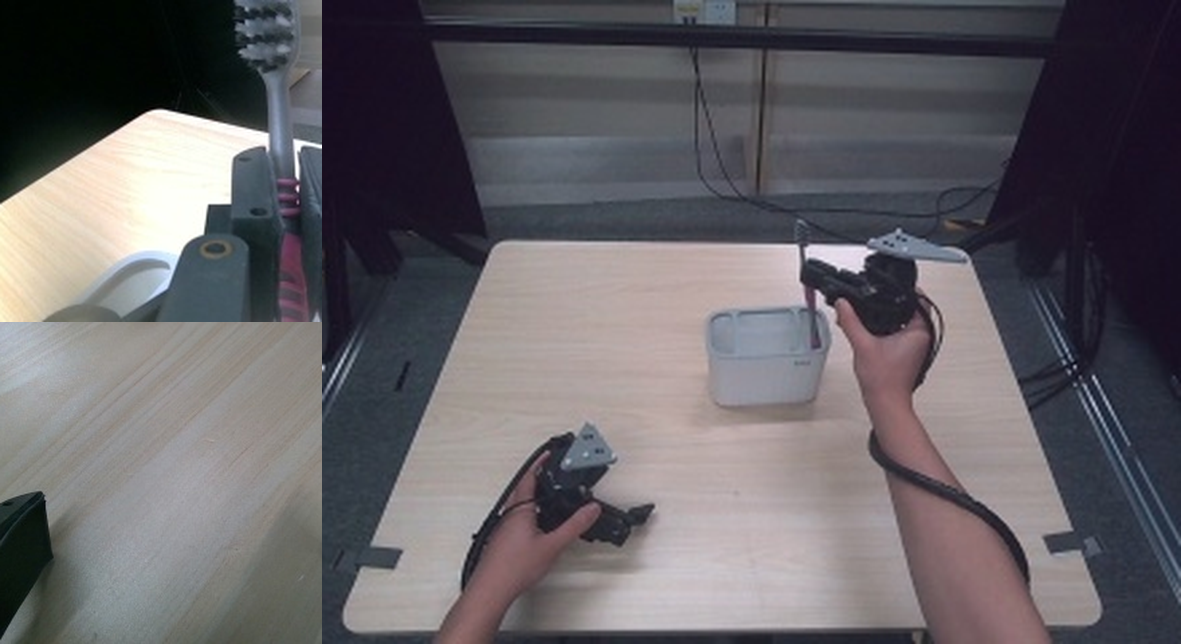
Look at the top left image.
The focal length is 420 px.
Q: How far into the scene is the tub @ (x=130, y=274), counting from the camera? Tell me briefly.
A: Close to 8.9 inches.
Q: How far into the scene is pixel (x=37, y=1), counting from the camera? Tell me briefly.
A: Close to 52.5 inches.
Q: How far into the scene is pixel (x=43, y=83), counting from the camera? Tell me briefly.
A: Close to 54.8 inches.
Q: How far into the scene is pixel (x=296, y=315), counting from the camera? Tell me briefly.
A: Close to 3.6 inches.
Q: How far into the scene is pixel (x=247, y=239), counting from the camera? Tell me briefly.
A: Close to 3.0 inches.
